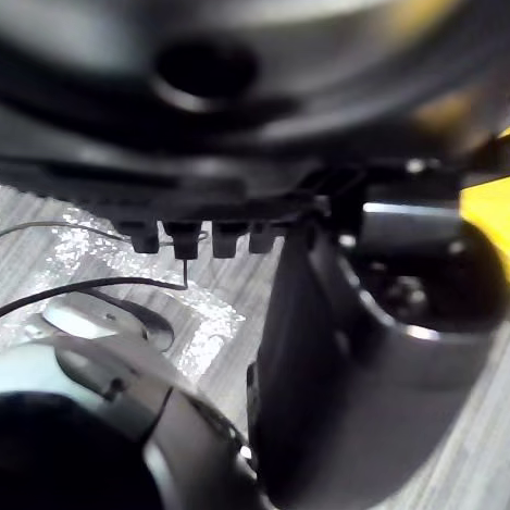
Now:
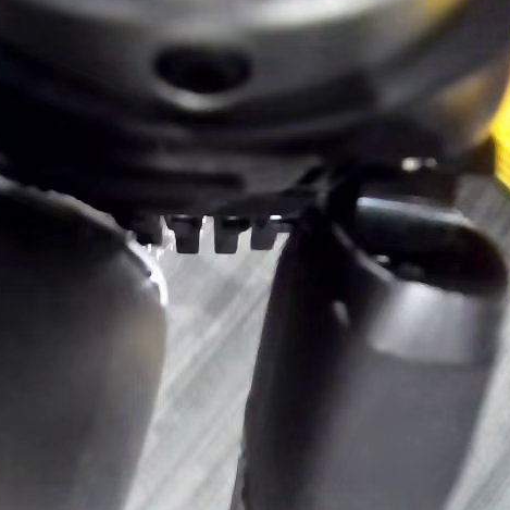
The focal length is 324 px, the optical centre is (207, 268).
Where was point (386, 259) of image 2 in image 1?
on the gripper
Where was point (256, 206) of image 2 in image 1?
on the gripper
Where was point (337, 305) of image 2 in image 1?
on the gripper
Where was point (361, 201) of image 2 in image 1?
on the gripper
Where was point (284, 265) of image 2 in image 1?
on the gripper
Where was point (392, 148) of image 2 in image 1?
on the gripper
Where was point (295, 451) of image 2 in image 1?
on the gripper
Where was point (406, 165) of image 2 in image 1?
on the gripper
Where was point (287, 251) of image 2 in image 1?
on the gripper
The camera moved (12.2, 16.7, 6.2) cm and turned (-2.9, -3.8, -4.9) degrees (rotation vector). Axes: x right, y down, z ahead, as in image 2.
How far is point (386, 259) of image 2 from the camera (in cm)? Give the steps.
Same point in image 1: it moves with the camera, so can't triangulate
Estimated depth: about 4.2 cm
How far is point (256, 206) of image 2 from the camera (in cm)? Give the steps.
Same point in image 1: it moves with the camera, so can't triangulate
Estimated depth: about 6.6 cm
